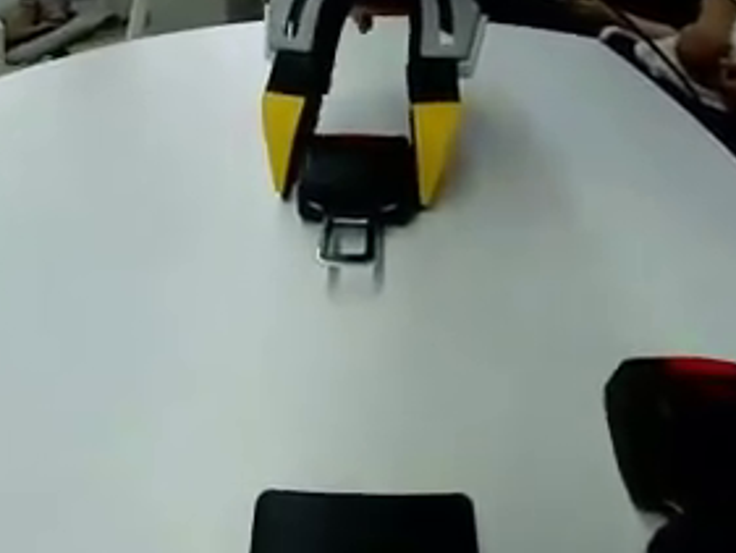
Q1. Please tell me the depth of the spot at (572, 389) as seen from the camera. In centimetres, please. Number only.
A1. 17.4

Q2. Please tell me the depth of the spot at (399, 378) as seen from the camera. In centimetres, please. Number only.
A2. 17.5

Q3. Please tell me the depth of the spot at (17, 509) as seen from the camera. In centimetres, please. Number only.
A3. 13.3

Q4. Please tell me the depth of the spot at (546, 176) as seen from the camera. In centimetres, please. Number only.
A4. 28.7

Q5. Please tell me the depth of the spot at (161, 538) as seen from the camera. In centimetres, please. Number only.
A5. 13.0

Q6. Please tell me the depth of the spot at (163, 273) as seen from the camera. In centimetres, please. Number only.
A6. 21.7

